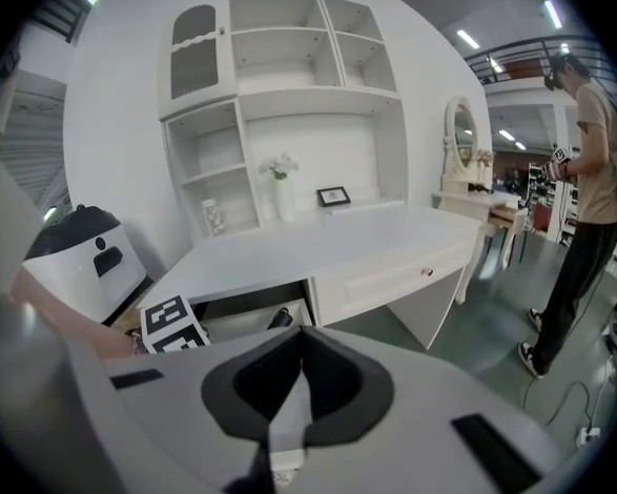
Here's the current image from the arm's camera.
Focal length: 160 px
What's the z-distance of point (x=334, y=250) from the camera in meters? Answer: 0.337 m.
how far away is the drawer at (x=243, y=322) from the camera in this shot
Give it in meters. If it isn't there, say "n/a". Answer: 0.350 m.
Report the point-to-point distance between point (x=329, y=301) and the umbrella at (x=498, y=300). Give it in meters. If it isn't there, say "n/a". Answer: n/a
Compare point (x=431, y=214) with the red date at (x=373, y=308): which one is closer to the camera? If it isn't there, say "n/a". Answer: n/a
